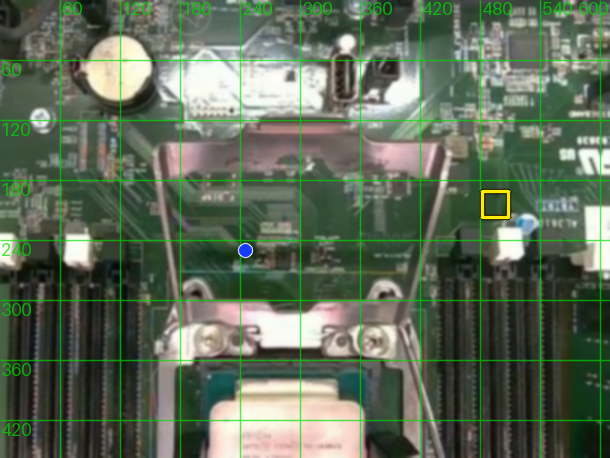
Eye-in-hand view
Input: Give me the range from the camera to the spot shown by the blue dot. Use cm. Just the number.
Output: 16.4
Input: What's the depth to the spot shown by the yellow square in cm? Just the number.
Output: 17.1
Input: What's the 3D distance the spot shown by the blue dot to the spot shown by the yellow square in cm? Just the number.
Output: 7.5
